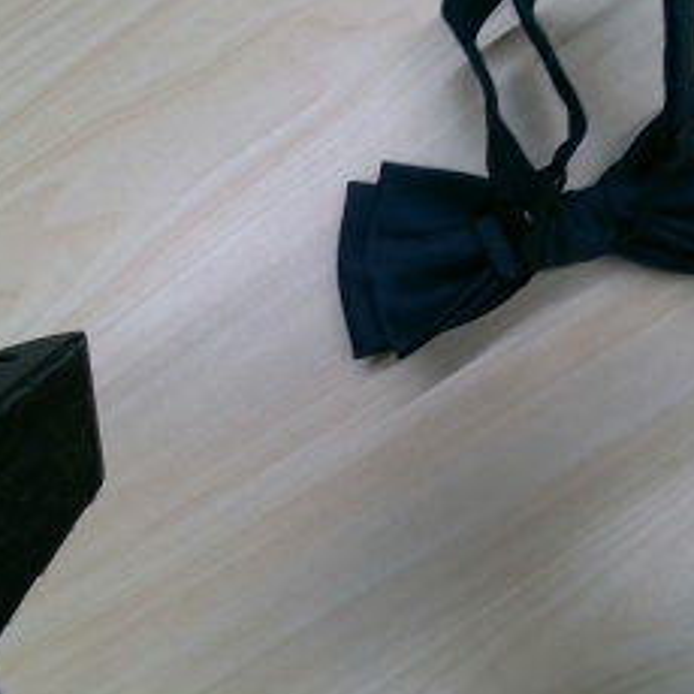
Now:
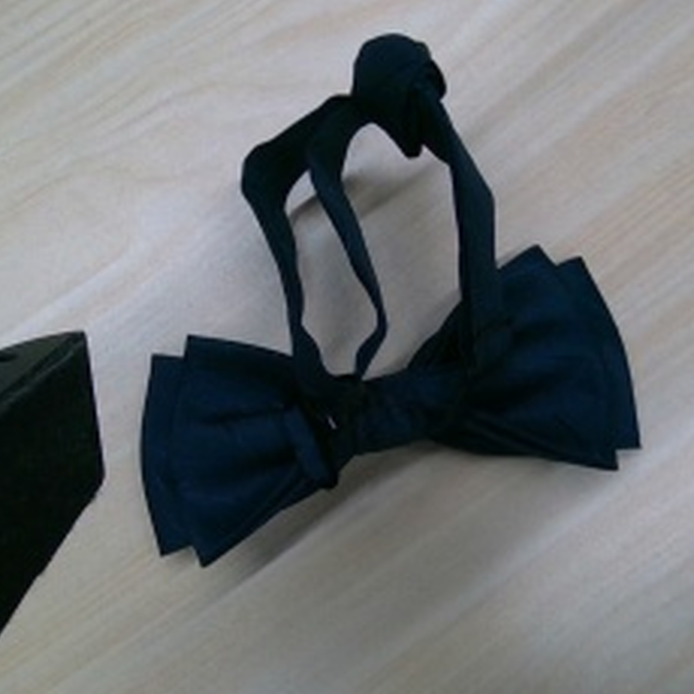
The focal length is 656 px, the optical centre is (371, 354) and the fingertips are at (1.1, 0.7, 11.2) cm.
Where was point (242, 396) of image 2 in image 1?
[433, 215]
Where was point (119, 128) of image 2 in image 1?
out of view
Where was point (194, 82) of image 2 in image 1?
out of view
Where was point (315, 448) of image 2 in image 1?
[507, 251]
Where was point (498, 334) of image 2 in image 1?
out of view
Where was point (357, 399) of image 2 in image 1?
[553, 199]
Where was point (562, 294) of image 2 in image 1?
out of view
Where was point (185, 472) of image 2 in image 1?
[380, 280]
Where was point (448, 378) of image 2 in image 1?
[638, 189]
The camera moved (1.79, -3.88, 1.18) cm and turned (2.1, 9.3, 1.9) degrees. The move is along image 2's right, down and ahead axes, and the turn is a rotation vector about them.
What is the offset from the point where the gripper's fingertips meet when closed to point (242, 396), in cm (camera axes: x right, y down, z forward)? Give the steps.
Match in image 1: (433, 215)
Lens distortion: small
Without the rotation = (433, 215) rotated by (-2.1, -9.3, -1.9) degrees = (322, 240)
Shift in y = 240 - 396 = -156 px
Pixels from centre = 240 - 354 = -114 px
Depth = (focal length · move down - pixels from centre · move ahead) / shift = (656 · (-3.88) - (-114) · 1.18) / (-156) = (-2545.28 - (-134.52)) / (-156) = -2410.76 / (-156) = 15.5 cm
Right of the camera = (x - centre x) · depth / focal length = (242 - 371) · 15.5 / 656 = -3.0 cm
Down from the camera = (y - centre y) · depth / focal length = (396 - 354) · 15.5 / 656 = 1.0 cm
From the fingertips = (right, down, depth) - fingertips = (-3.0, 1.0, 15.5) - (1.1, 0.7, 11.2) = (-4.1, 0.3, 4.3) cm
Would closing now pinch that exact spot? no
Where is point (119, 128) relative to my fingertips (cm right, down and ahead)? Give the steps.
Match in image 1: out of view, so can't triangulate
Depth by eye ≈ 17.5 cm
Right of the camera = (x - centre x) · depth / focal length = (119 - 371) · 17.5 / 656 = -6.7 cm
Down from the camera = (y - centre y) · depth / focal length = (128 - 354) · 17.5 / 656 = -6.0 cm
From the fingertips = (right, down, depth) - fingertips = (-6.7, -6.0, 17.5) - (1.1, 0.7, 11.2) = (-7.8, -6.7, 6.3) cm
Would closing now pinch that exact spot? no
